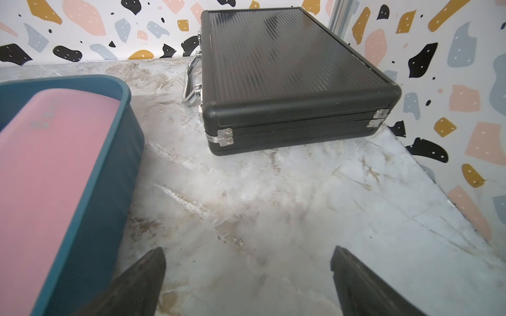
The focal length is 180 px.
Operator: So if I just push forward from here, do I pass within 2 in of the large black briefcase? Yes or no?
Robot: No
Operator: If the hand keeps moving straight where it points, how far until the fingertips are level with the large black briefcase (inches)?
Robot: The large black briefcase: 4.9 in.
